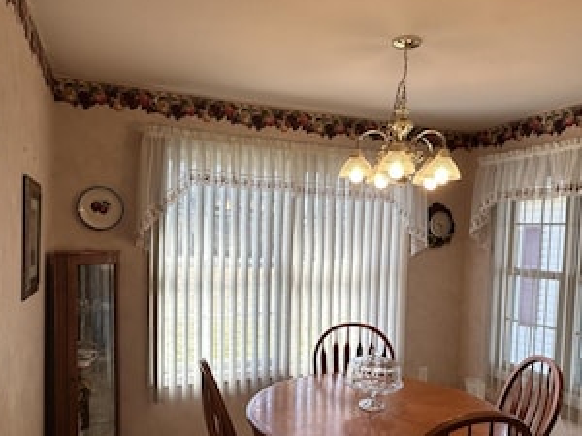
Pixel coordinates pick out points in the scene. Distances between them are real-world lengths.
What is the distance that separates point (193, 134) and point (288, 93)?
641 mm

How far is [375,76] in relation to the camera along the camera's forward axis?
9.11ft

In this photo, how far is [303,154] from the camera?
349cm

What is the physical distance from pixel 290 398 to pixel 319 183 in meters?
1.62

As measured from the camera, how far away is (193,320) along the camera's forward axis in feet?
10.8

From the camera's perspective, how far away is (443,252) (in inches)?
155

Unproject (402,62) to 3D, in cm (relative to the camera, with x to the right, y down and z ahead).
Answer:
(56, -75, 255)

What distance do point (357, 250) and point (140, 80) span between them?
1.79 meters

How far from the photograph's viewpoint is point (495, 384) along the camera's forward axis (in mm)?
3547

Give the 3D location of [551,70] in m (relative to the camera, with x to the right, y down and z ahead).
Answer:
(1.32, -0.73, 2.58)

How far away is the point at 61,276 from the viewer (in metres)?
2.71

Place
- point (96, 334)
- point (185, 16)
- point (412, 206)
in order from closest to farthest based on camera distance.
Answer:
point (185, 16) → point (96, 334) → point (412, 206)

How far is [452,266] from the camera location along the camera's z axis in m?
3.96

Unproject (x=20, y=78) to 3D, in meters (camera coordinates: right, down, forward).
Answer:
(-1.01, -0.51, 2.03)

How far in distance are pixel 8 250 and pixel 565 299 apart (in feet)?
9.84

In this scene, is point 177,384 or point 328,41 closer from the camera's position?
point 328,41

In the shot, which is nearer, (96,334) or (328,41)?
(328,41)

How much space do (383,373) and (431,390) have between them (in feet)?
1.22

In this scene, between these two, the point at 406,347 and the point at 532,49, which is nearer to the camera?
the point at 532,49

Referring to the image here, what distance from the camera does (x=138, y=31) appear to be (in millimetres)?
2350

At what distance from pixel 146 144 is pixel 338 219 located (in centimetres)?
136

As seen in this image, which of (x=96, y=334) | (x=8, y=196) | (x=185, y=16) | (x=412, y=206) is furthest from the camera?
(x=412, y=206)

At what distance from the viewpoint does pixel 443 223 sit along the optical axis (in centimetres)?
390
